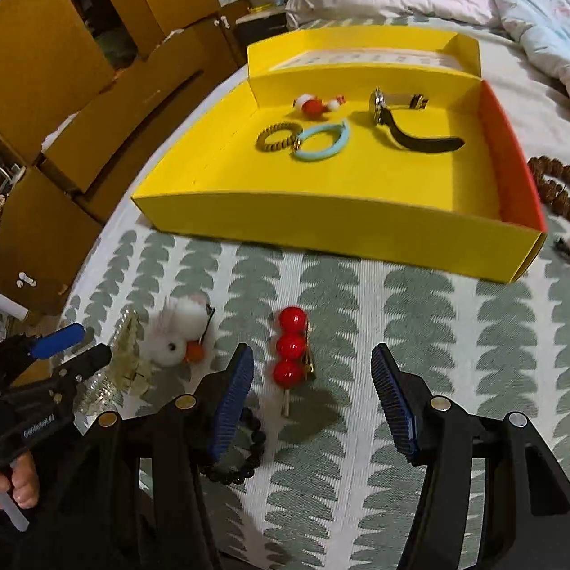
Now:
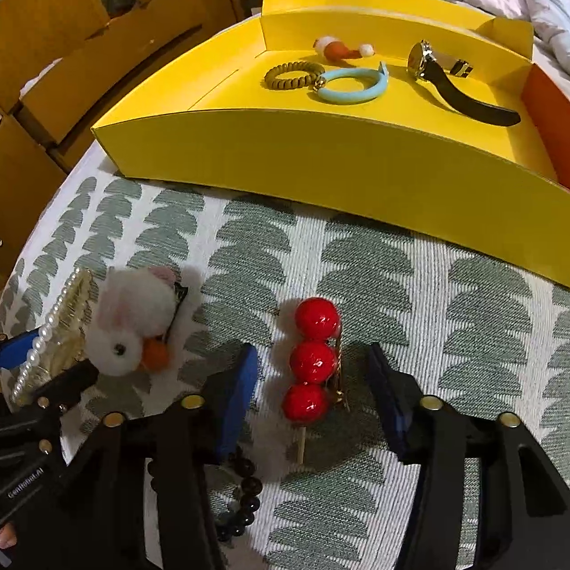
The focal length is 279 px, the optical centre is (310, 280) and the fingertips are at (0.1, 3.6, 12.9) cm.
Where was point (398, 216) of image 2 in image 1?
[345, 247]
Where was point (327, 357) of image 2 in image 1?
[300, 343]
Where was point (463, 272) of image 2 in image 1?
[395, 279]
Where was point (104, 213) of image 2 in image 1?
[147, 259]
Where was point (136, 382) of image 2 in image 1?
[180, 373]
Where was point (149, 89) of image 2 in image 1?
[171, 160]
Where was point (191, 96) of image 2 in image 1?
[202, 160]
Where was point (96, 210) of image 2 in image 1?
[140, 257]
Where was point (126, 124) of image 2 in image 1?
[159, 197]
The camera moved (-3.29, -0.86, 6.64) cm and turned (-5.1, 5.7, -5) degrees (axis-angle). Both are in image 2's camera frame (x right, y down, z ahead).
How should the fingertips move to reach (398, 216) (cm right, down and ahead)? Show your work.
Same point in image 1: (345, 247)
Lens distortion: small
Corrected for the turn = (345, 247) rotated by (5.1, -5.7, 5) degrees = (321, 224)
Parallax in x = 321 - 398 = -77 px
Pixels from centre = 321 - 310 = 11 px
Depth = (focal length · move right - pixels from centre · move ahead) / parallax = (279 · (-3.29) - 11 · 6.64) / (-77) = (-917.91 - 73.04) / (-77) = -990.95 / (-77) = 12.9 cm
Right of the camera ≈ 4.3 cm
Down from the camera ≈ -3.1 cm
Offset = (right, down, depth) - fingertips = (4.3, -3.1, 12.9) - (0.1, 3.6, 12.9) = (4.2, -6.7, 0.0) cm
Between the fingers? no
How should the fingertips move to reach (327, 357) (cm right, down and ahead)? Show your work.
Same point in image 1: (300, 343)
Lens distortion: small
Corrected for the turn = (300, 343) rotated by (5.1, -5.7, 5) degrees = (268, 316)
Parallax in x = 268 - 327 = -59 px
Pixels from centre = 268 - 310 = -42 px
Depth = (focal length · move right - pixels from centre · move ahead) / parallax = (279 · (-3.29) - (-42) · 6.64) / (-59) = (-917.91 - (-278.88)) / (-59) = -639.03 / (-59) = 10.8 cm
Right of the camera = (x - centre x) · depth / focal length = (327 - 310) · 10.8 / 279 = 0.7 cm
Down from the camera = (y - centre y) · depth / focal length = (357 - 280) · 10.8 / 279 = 3.0 cm
Offset = (right, down, depth) - fingertips = (0.7, 3.0, 10.8) - (0.1, 3.6, 12.9) = (0.6, -0.6, -2.1) cm
Between the fingers? maybe
